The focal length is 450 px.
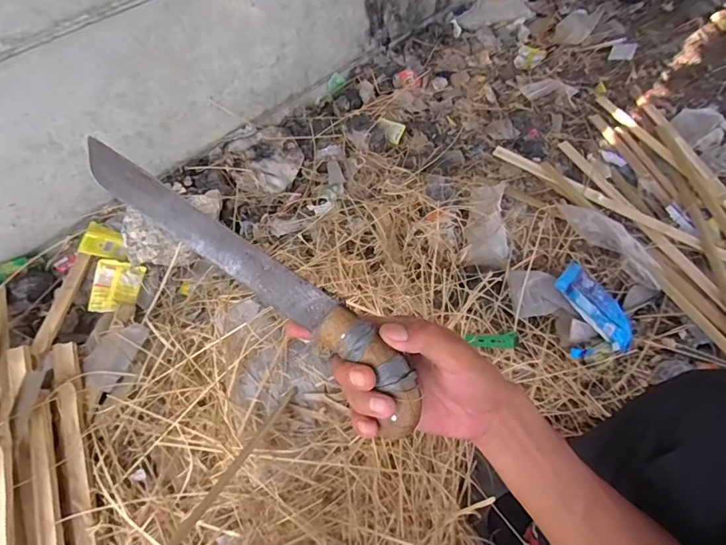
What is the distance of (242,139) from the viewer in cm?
124.6

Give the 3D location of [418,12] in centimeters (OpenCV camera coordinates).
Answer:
(18.2, -84.9, 148.0)

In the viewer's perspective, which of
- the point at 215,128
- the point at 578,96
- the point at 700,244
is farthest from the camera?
the point at 578,96

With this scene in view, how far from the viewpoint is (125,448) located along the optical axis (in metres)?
0.825

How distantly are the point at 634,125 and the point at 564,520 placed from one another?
123.1 cm

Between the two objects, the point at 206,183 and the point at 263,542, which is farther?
the point at 206,183

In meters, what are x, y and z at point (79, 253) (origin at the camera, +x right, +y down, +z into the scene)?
(-0.660, -0.044, 1.055)

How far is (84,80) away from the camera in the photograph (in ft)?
2.981

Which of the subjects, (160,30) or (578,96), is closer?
(160,30)

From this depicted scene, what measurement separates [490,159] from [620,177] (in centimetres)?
33.1

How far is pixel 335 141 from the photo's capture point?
1309 mm

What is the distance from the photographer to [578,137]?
1262 mm

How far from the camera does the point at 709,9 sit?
1.467 m

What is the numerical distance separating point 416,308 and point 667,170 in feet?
2.642

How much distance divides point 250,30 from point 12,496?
3.459 ft

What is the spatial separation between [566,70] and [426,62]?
0.446 m

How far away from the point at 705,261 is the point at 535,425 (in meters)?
0.898

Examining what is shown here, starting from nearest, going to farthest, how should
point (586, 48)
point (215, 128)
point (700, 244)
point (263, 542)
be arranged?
point (263, 542)
point (700, 244)
point (215, 128)
point (586, 48)

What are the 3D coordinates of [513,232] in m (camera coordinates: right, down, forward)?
(0.356, -0.093, 1.072)

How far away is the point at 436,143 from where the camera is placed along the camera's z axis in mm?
1324

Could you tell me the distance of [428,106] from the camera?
140.3 centimetres

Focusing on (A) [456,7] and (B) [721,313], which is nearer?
(B) [721,313]

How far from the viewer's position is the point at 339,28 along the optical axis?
51.39 inches
